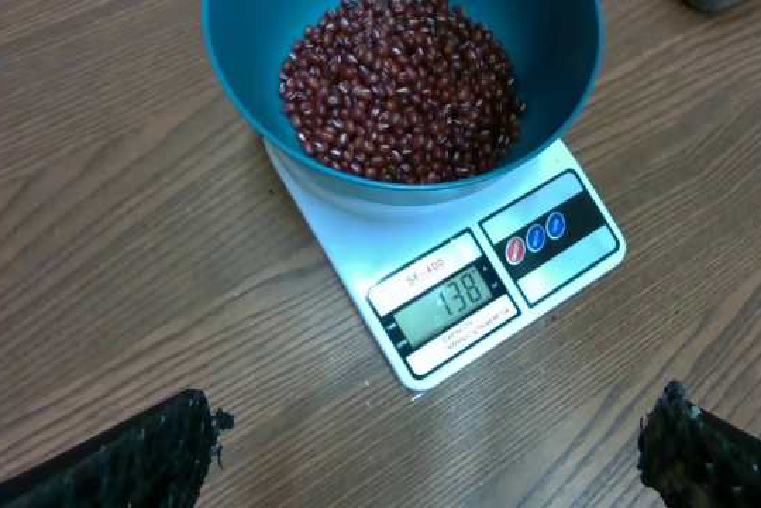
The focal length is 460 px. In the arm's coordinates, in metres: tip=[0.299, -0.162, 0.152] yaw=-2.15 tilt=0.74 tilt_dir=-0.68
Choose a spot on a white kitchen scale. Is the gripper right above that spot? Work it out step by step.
White kitchen scale: at (457, 268)
Where the gripper would land: (409, 399)
Gap right in the picture ≈ 0.023 m
Gap up in the picture ≈ 0.069 m
Picture right, in the arm's axes = (cos(yaw), sin(yaw)) = (cos(-2.15), sin(-2.15)) = (-0.547, -0.837)
Picture up, in the arm's axes = (-sin(yaw), cos(yaw)) = (0.837, -0.547)
Move = gap right * picture right + gap up * picture up = 0.023 * (-0.547, -0.837) + 0.069 * (0.837, -0.547) = (0.045, -0.057) m
Target = tip + move = (0.299, -0.162) + (0.045, -0.057) = (0.344, -0.219) m
Length of the move = sqrt(0.045^2 + (-0.057)^2) = 0.073 m
Lined up (within 0.02 m)? 0.073 >= 0.02, so no
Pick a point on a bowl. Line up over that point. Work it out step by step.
Bowl: at (547, 30)
Where the gripper would land: (409, 399)
Gap right in the picture ≈ 0.062 m
Gap up in the picture ≈ 0.179 m
Picture right, in the arm's axes = (cos(yaw), sin(yaw)) = (cos(-2.15), sin(-2.15)) = (-0.547, -0.837)
Picture up, in the arm's axes = (-sin(yaw), cos(yaw)) = (0.837, -0.547)
Move = gap right * picture right + gap up * picture up = 0.062 * (-0.547, -0.837) + 0.179 * (0.837, -0.547) = (0.116, -0.150) m
Target = tip + move = (0.299, -0.162) + (0.116, -0.150) = (0.415, -0.312) m
Length of the move = sqrt(0.116^2 + (-0.150)^2) = 0.190 m
Lined up to begin with (within 0.02 m)? 0.190 >= 0.02, so no
